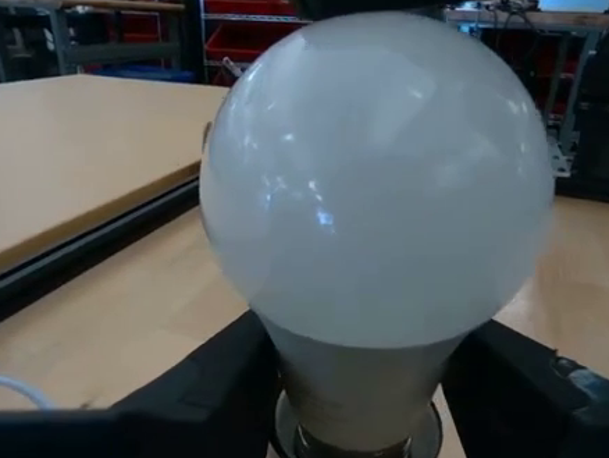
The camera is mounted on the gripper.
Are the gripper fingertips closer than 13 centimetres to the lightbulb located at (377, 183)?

Yep

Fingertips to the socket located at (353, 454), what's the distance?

3.0 centimetres

